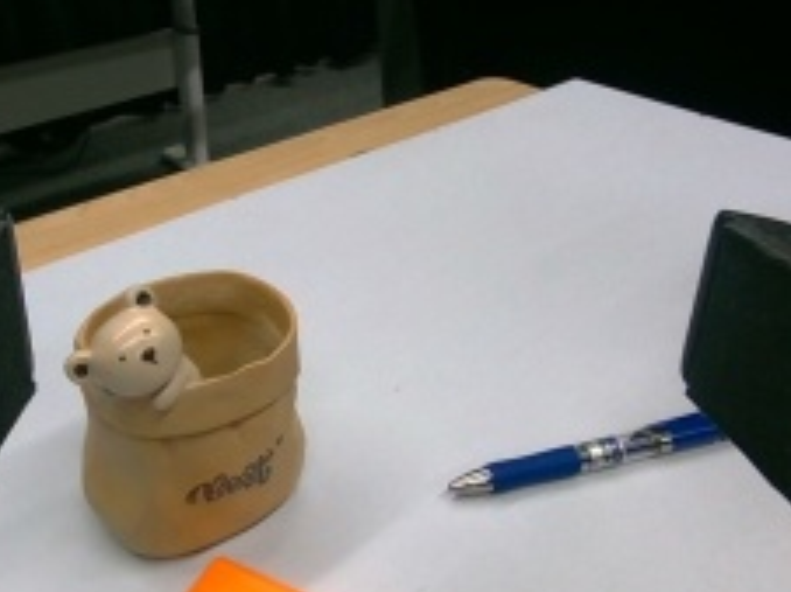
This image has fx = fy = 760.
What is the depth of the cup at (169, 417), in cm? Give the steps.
Real span ≈ 7.1 cm
Opposite edges: (90, 429), (294, 399)
Apparent span = √((294 − 90)² + (429 − 399)²) = 206 px
Distance = focal length × real span ÷ apparent span = 760 × 7.1 ÷ 206 = 26.2 cm
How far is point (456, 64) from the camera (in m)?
1.522
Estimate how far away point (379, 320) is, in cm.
40.5
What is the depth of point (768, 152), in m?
0.578
